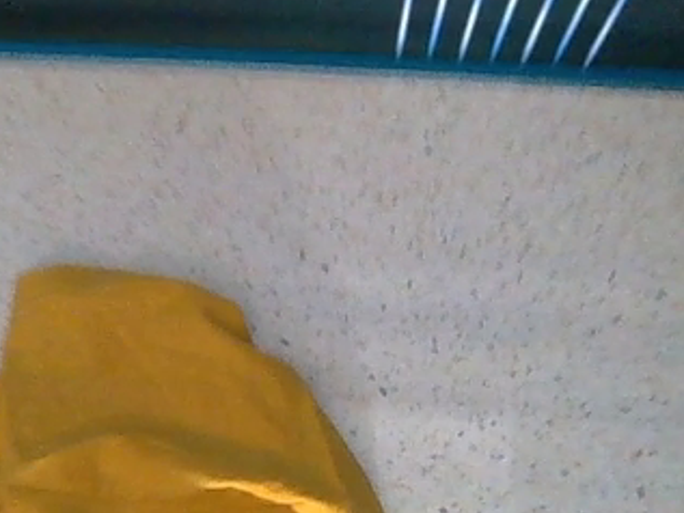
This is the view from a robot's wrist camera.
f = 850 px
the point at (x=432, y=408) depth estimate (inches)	17.4
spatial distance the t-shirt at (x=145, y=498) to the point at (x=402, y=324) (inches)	6.4
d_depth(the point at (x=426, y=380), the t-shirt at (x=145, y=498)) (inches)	2.3
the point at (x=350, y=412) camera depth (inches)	17.2
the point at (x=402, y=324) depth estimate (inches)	17.9
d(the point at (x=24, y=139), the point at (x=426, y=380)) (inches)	10.5
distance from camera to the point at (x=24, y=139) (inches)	18.9
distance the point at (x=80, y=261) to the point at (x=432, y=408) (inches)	8.1
